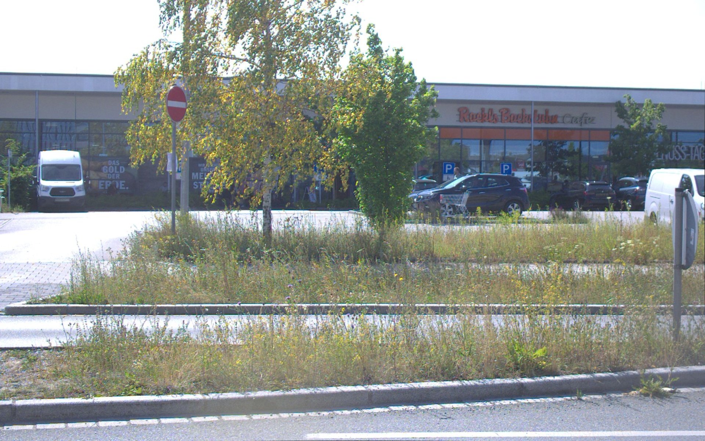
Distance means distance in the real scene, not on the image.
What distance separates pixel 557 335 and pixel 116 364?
122 inches

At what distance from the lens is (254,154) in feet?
70.9

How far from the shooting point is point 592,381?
8433 millimetres

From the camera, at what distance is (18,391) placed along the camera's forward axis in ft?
26.5

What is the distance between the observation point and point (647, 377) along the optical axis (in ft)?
28.1

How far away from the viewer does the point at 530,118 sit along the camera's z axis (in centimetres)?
7086

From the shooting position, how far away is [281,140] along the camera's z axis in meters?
21.3

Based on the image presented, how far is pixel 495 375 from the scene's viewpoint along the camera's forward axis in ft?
27.7

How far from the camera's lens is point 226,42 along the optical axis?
2186cm

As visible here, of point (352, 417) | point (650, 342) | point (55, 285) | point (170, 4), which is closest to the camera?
point (352, 417)

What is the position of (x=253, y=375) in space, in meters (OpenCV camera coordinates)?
(-0.61, 1.00, 7.95)

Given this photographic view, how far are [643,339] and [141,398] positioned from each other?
3513 mm

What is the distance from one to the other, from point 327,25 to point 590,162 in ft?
186

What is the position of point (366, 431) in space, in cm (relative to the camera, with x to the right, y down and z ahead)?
(9, 125, 735)

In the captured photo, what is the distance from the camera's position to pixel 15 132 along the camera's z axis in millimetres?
65349

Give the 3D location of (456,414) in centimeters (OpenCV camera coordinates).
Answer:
(66, 123, 785)

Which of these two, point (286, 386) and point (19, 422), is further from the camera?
point (286, 386)

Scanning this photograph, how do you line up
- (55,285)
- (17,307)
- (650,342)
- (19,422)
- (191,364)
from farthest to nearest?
1. (55,285)
2. (17,307)
3. (650,342)
4. (191,364)
5. (19,422)

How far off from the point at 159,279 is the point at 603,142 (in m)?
59.2

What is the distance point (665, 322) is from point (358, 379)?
104 inches

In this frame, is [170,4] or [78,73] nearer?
[170,4]

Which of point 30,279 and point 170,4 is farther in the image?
point 170,4

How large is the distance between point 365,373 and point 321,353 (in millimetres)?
359
